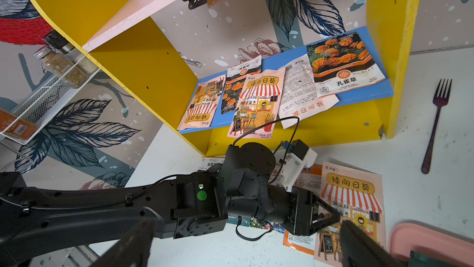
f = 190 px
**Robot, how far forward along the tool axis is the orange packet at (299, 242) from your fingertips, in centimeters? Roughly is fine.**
18cm

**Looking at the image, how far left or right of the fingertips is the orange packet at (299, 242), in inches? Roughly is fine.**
right: 4in

